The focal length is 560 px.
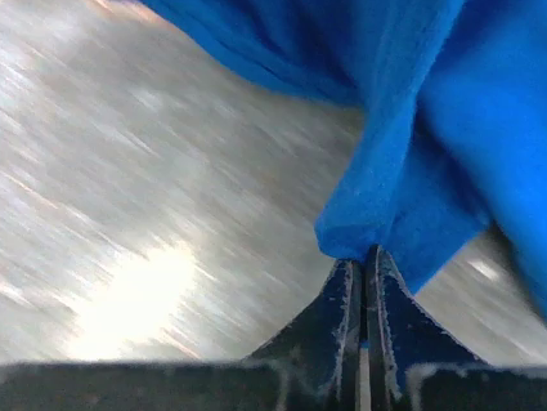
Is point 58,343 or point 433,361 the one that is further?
point 58,343

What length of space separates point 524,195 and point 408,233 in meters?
0.033

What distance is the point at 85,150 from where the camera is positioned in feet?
0.518

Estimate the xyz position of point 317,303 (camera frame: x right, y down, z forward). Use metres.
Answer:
(0.009, 0.018, 0.105)

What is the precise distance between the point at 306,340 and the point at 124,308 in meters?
0.075

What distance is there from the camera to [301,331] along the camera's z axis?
0.302ft

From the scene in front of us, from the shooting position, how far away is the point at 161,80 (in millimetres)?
164

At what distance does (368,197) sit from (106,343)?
0.243ft

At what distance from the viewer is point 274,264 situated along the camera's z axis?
15.3 cm

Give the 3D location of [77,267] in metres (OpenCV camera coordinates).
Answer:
(-0.048, 0.016, 0.151)

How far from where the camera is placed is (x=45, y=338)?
146mm

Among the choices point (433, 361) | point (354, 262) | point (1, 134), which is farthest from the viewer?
point (1, 134)

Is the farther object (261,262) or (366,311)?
(261,262)

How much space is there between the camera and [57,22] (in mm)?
166

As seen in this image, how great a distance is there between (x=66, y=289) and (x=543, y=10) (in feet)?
0.442

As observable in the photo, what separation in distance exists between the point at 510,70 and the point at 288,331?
8.6 cm

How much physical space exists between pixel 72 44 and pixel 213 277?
0.076 meters

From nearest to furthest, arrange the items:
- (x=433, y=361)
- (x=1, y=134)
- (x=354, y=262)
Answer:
(x=433, y=361)
(x=354, y=262)
(x=1, y=134)

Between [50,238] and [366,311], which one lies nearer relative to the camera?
[366,311]

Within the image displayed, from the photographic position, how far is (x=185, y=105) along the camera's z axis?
16.2 cm

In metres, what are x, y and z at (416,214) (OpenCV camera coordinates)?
(0.040, 0.003, 0.152)

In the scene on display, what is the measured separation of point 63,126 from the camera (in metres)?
0.159

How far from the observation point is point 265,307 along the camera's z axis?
5.91 inches
